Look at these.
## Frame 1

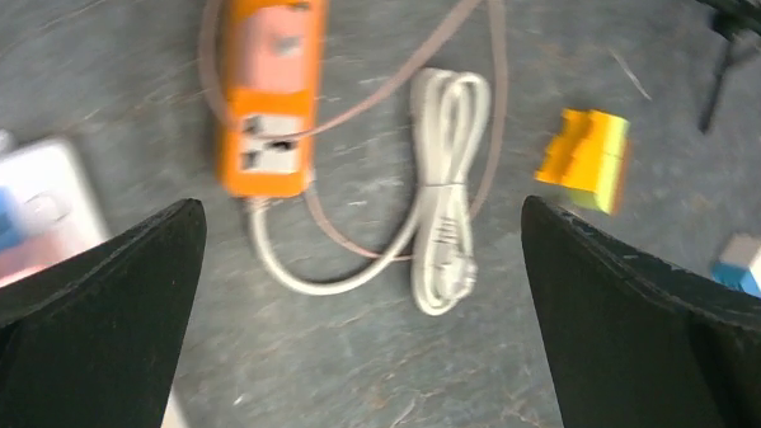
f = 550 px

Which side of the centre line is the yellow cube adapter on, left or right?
right
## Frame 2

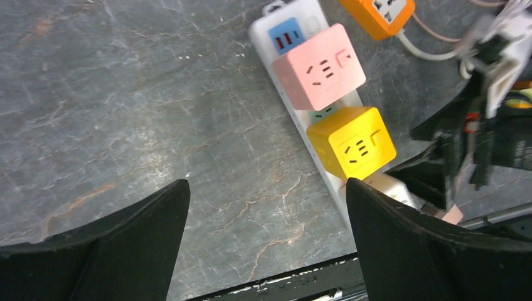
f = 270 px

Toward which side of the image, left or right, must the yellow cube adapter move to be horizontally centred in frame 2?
left
